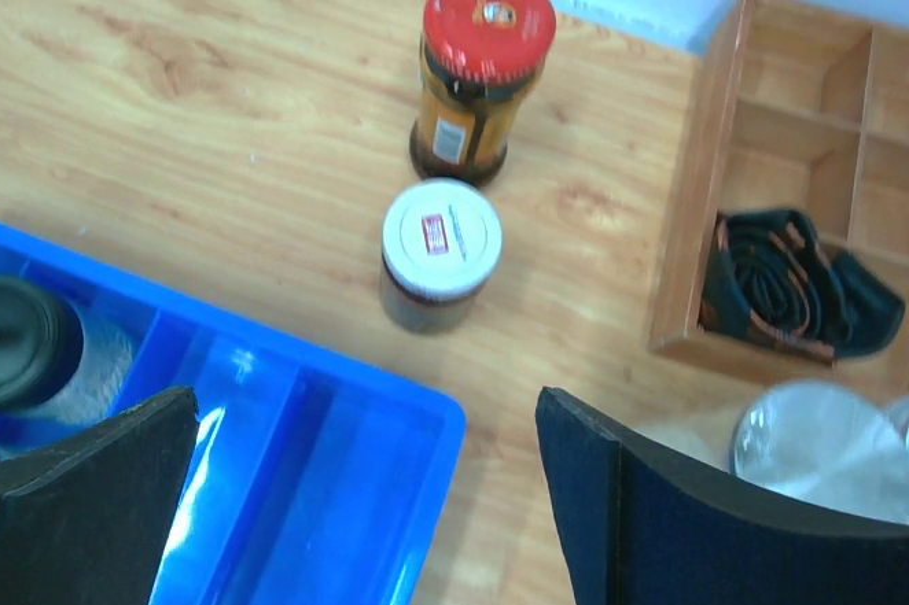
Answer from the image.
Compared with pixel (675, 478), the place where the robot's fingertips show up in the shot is higher.
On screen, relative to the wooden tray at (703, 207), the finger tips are lower.
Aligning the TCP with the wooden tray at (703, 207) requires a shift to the right.
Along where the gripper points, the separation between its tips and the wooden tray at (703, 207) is 21 cm.
